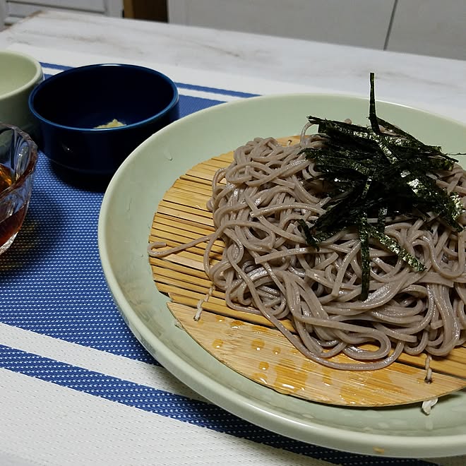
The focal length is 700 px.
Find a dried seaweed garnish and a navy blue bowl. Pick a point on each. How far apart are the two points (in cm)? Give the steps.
Dried seaweed garnish: at (377, 183), depth ≈ 33.7 cm
Navy blue bowl: at (98, 107), depth ≈ 46.8 cm
Gap across the image ≈ 17.2 cm
Depth gap = 46.8 − 33.7 = 13.1 cm
Total distance = √(gap across the image² + depth gap²) = √(17.2² + 13.1²) = 21.6 cm
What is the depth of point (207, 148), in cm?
42.1
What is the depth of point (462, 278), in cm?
32.9
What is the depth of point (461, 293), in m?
0.329
